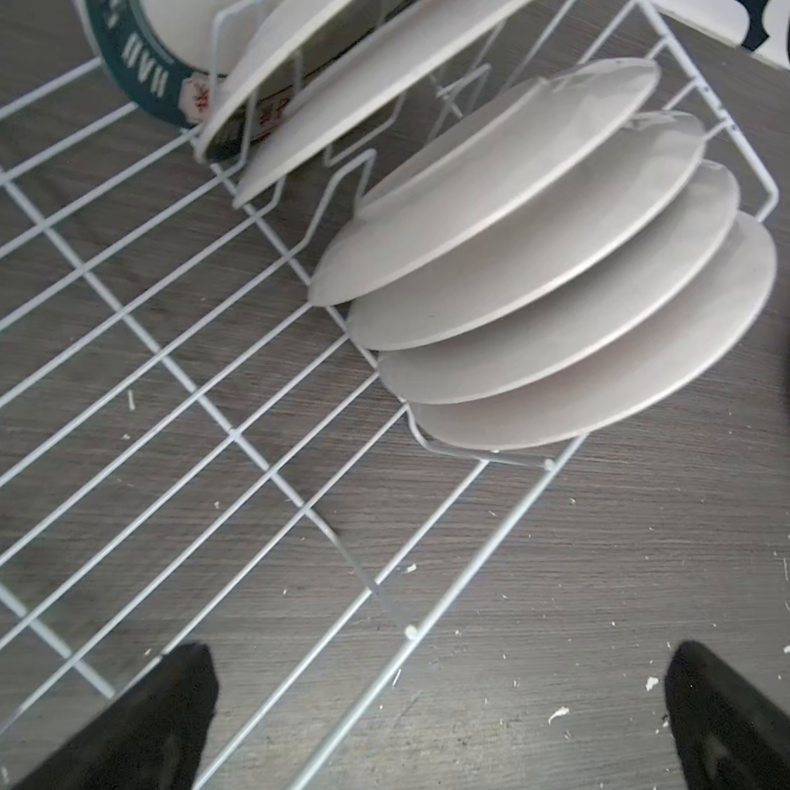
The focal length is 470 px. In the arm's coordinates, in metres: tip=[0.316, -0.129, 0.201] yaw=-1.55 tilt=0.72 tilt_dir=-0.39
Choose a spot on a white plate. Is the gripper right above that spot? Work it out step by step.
White plate: at (678, 344)
Where the gripper would land: (322, 563)
Error right in the picture ~ 0.098 m
Error up in the picture ~ 0.081 m
Picture right, in the arm's axes = (cos(yaw), sin(yaw)) = (cos(-1.55), sin(-1.55)) = (0.021, -1.000)
Picture up, in the arm's axes = (-sin(yaw), cos(yaw)) = (1.000, 0.021)
Move = error right * picture right + error up * picture up = 0.098 * (0.021, -1.000) + 0.081 * (1.000, 0.021) = (0.083, -0.096) m
Goal = tip + move = (0.316, -0.129) + (0.083, -0.096) = (0.399, -0.225) m
Length of the move = sqrt(0.083**2 + (-0.096)**2) = 0.127 m
Lined up (within 0.02 m)? 0.127 >= 0.02, so no
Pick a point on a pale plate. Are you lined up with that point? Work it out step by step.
Pale plate: at (574, 224)
Where the gripper would land: (322, 563)
Error right in the picture ~ 0.061 m
Error up in the picture ~ 0.119 m
Picture right, in the arm's axes = (cos(yaw), sin(yaw)) = (cos(-1.55), sin(-1.55)) = (0.021, -1.000)
Picture up, in the arm's axes = (-sin(yaw), cos(yaw)) = (1.000, 0.021)
Move = error right * picture right + error up * picture up = 0.061 * (0.021, -1.000) + 0.119 * (1.000, 0.021) = (0.120, -0.059) m
Goal = tip + move = (0.316, -0.129) + (0.120, -0.059) = (0.436, -0.188) m
Length of the move = sqrt(0.120**2 + (-0.059)**2) = 0.134 m
Lined up (within 0.02 m)? 0.134 >= 0.02, so no
